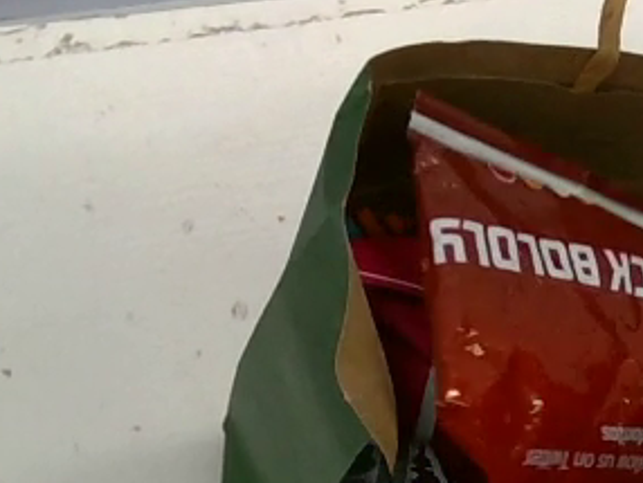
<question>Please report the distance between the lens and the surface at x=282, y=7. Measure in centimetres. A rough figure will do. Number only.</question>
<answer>46</answer>
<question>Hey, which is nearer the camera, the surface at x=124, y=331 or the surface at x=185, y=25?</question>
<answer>surface at x=124, y=331</answer>
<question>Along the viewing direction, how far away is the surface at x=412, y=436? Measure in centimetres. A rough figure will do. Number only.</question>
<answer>13</answer>
